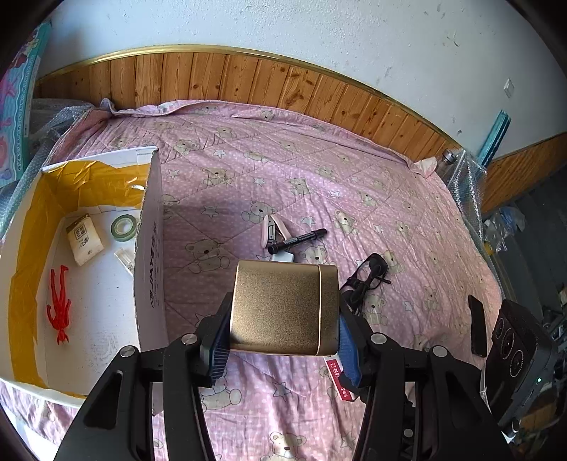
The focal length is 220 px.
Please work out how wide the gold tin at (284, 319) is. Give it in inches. 2.0
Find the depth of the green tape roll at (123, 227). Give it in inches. 11.1
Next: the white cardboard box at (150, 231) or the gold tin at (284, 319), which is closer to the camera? gold tin
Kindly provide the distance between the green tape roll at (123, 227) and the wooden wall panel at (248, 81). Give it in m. 0.515
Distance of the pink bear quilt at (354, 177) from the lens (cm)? 56.8
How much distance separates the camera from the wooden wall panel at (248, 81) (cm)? 50.1
